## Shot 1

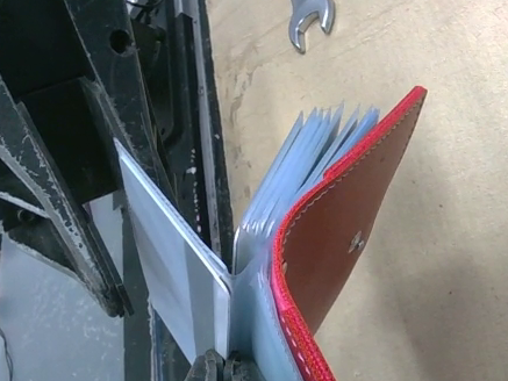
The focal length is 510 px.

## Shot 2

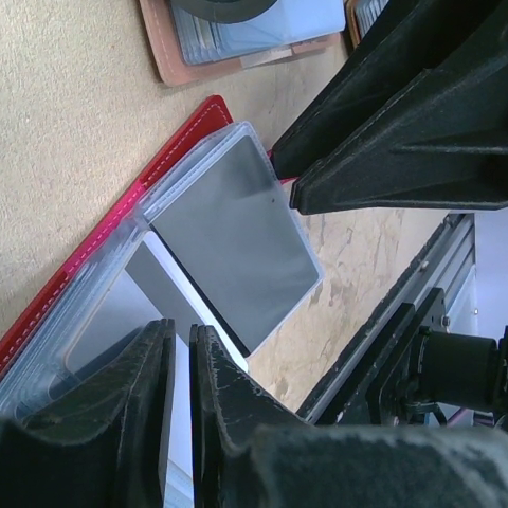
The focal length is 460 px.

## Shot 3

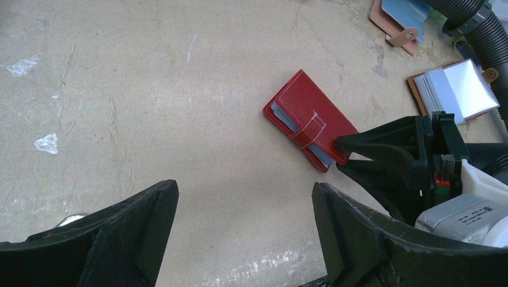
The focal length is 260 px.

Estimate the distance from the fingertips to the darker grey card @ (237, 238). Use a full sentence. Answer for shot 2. The gap between the jaw tips and the darker grey card @ (237, 238) is about 6.0 centimetres.
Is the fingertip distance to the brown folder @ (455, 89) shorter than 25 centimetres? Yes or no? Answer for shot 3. No
